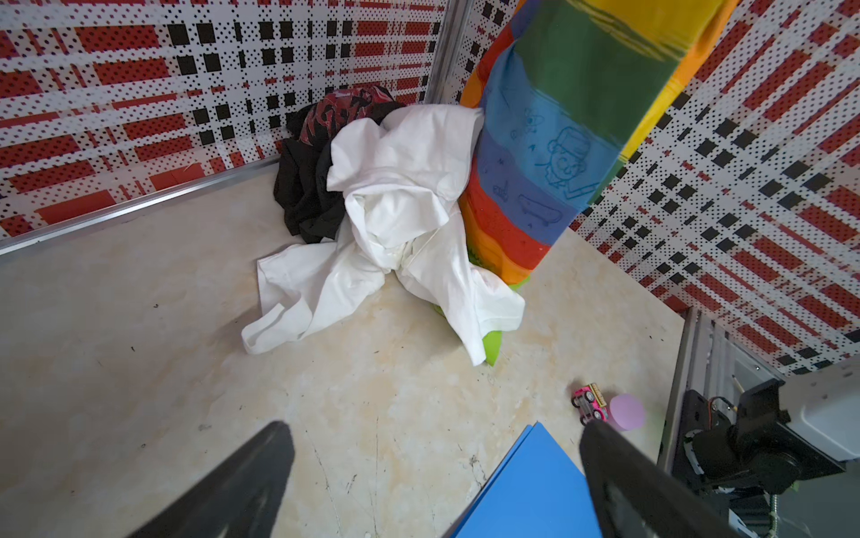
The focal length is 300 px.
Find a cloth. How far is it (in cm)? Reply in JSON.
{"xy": [315, 211], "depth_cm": 42.7}
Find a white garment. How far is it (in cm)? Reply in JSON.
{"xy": [398, 171], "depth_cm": 35.1}
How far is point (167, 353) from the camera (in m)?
0.320
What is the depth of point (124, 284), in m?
0.346
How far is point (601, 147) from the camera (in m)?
0.245
